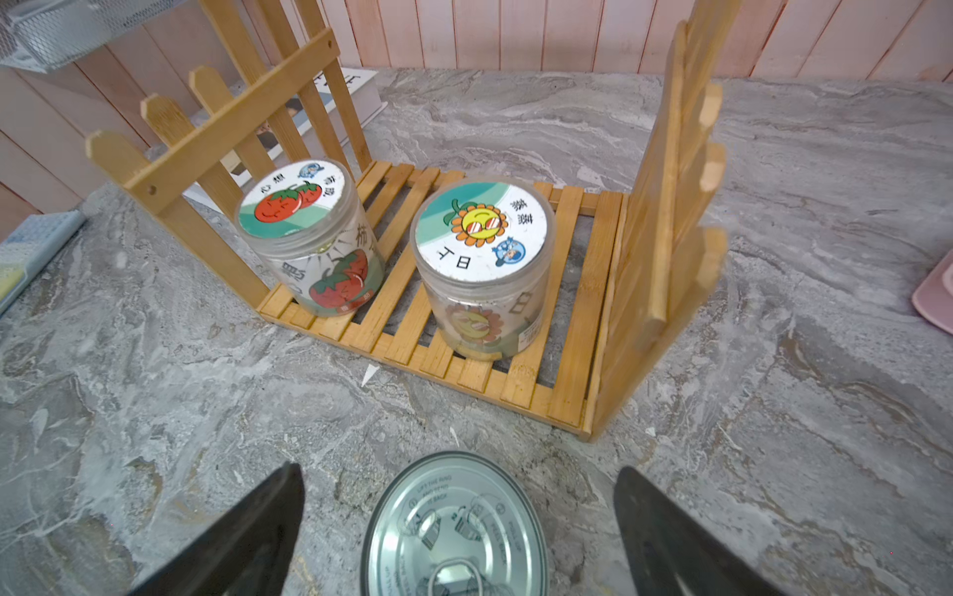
I want to know how far the tomato-sticker jar seen at (299, 216) is from the camera. In centimetres, please. Answer: Approx. 21.9 cm.
How wide should I open the fingers to get around the tomato-sticker jar seen at (299, 216)? In centimetres, please. Answer: Approx. 7.7 cm.
